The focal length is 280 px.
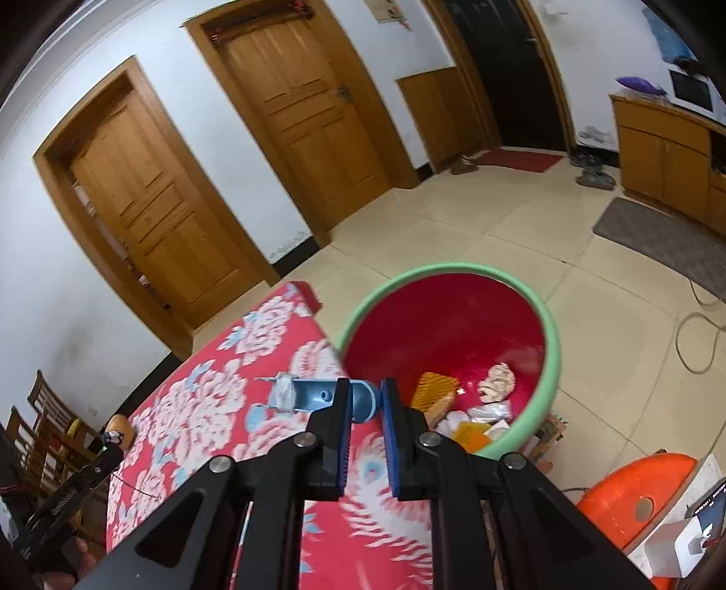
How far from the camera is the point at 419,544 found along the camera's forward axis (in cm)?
12.1

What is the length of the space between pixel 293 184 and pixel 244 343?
5.173 ft

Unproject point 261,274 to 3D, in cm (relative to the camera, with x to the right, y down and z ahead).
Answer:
(-75.9, -16.0, 199.7)

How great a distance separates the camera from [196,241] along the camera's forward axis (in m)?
1.736

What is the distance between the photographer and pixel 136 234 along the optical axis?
1527 millimetres

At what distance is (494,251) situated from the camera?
1.146 metres

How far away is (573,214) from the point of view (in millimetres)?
1080

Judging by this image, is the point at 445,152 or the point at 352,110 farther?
the point at 445,152

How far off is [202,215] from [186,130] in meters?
0.628

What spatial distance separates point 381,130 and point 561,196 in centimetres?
139.3

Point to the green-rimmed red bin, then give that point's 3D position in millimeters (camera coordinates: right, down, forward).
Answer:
(552, 349), at (153, 41, 186)

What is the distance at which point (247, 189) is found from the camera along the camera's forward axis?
1581mm

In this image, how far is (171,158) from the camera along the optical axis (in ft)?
4.569

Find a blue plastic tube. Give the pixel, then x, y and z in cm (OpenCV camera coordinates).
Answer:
(365, 400), at (0.1, 4.8, 12.1)

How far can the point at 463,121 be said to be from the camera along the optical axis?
2057 millimetres

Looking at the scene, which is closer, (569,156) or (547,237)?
(547,237)

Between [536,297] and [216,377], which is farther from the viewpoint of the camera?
[216,377]

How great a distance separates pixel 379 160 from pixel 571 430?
2.287m

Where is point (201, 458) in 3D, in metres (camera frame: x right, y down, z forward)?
(-0.196, 0.192, 0.253)
